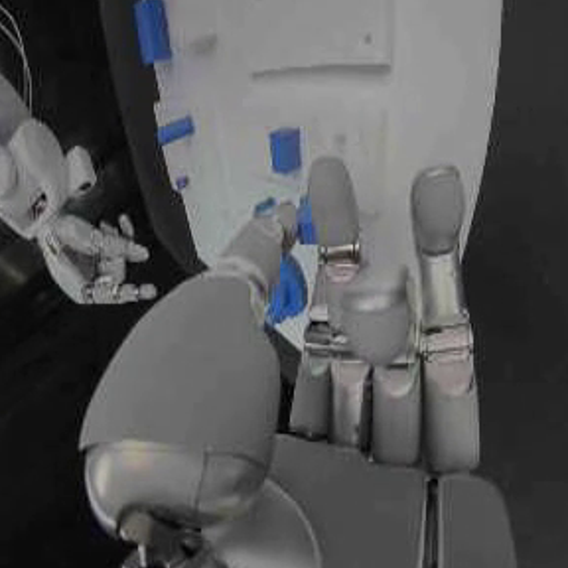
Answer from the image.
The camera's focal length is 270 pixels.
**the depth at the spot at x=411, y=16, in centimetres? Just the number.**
8.8

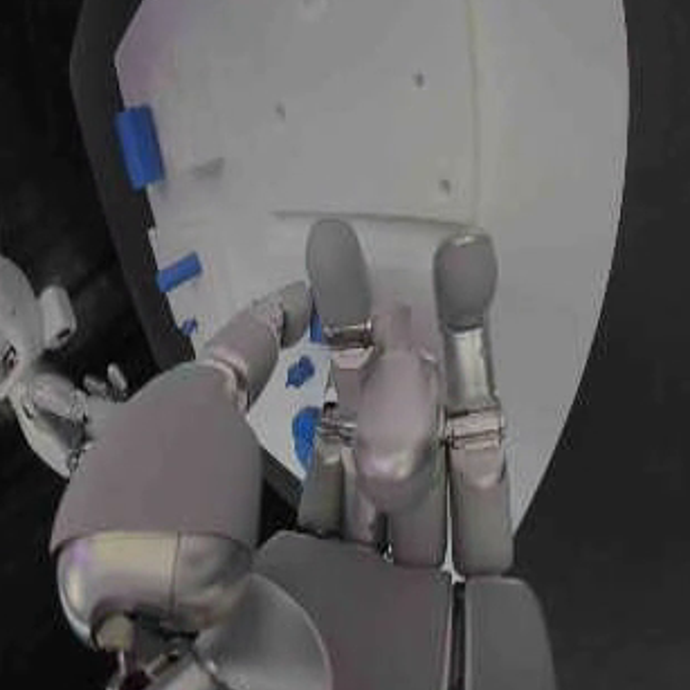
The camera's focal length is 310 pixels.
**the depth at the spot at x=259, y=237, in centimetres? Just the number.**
18.0

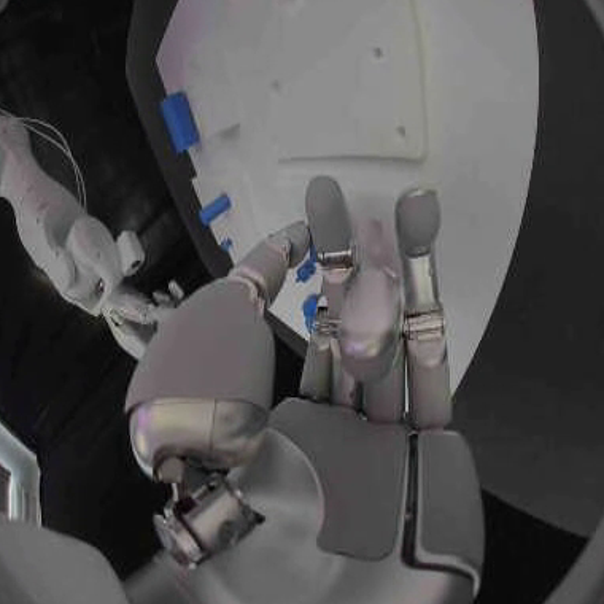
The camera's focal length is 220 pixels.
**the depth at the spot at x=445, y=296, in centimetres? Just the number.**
11.9

